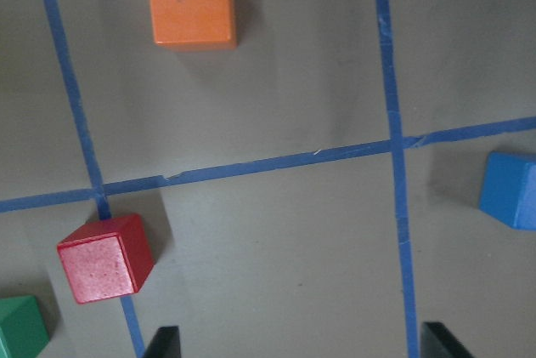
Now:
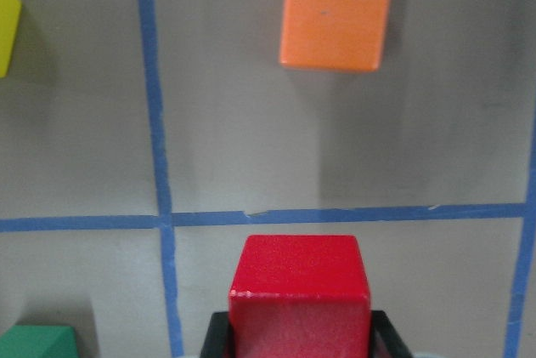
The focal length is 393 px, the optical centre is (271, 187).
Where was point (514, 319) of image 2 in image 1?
[402, 239]
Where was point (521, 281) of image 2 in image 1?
[402, 206]
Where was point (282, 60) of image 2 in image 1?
[156, 42]
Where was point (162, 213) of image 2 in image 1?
[95, 185]
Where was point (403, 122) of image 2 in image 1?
[279, 83]
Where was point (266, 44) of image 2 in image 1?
hidden
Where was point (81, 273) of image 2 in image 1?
[35, 247]
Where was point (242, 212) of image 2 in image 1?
[161, 176]
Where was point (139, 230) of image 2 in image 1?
[78, 203]
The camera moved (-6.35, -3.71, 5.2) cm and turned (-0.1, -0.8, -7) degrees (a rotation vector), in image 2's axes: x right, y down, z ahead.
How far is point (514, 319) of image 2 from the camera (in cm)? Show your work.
In image 1: (402, 239)
Lens distortion: small
Corrected for the turn = (402, 239) rotated by (0.1, 0.8, 7) degrees = (401, 255)
Disparity in x = 401 − 514 = -113 px
Pixels from centre = 401 − 271 = 130 px
Depth = (focal length × move right − pixels from centre × move ahead) / disparity = (393 × (-6.35) − 130 × 5.2) / (-113) = (-2495.55 − 676) / (-113) = -3171.55 / (-113) = 28.1 cm
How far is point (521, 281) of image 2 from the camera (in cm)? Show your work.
In image 1: (402, 206)
Lens distortion: small
Corrected for the turn = (402, 206) rotated by (0.1, 0.8, 7) degrees = (405, 222)
Disparity in x = 405 − 521 = -116 px
Pixels from centre = 405 − 271 = 134 px
Depth = (focal length × move right − pixels from centre × move ahead) / disparity = (393 × (-6.35) − 134 × 5.2) / (-116) = (-2495.55 − 696.8) / (-116) = -3192.35 / (-116) = 27.5 cm
